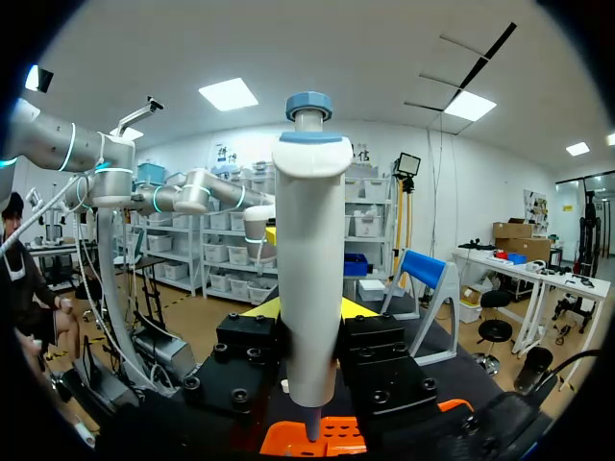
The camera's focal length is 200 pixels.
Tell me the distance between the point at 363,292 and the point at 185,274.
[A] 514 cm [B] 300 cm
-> [B]
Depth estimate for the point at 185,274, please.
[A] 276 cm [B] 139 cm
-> [A]
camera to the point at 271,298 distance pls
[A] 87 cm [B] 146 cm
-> [A]
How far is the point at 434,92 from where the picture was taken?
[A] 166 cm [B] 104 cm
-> [A]
